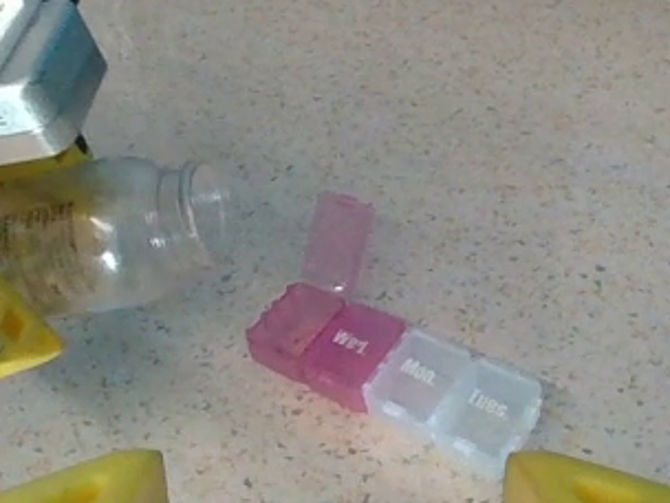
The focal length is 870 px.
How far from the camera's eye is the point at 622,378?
1.141ft

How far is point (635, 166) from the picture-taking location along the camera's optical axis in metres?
0.44

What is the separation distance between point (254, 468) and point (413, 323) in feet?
0.31

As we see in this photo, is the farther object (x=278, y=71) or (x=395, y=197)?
(x=278, y=71)

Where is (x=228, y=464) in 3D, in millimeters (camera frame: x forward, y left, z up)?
(337, 41, -81)

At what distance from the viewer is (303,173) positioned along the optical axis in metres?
0.46

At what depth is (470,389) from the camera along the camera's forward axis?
0.32 m

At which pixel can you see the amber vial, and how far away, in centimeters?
[98, 237], 26.8 centimeters

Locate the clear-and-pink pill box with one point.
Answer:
[393, 365]

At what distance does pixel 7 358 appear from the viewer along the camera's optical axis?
269 millimetres

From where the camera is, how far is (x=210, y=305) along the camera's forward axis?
15.66 inches

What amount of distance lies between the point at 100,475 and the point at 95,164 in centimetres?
20.7

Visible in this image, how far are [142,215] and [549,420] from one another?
0.575 ft

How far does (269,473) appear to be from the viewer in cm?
33.2

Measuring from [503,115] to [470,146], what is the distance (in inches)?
1.33

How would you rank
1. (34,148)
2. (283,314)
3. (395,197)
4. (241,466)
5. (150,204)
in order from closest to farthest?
(34,148), (150,204), (241,466), (283,314), (395,197)

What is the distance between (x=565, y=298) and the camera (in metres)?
0.38

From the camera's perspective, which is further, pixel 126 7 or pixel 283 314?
pixel 126 7

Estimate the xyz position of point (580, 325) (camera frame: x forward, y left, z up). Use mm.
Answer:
(369, -104, -31)
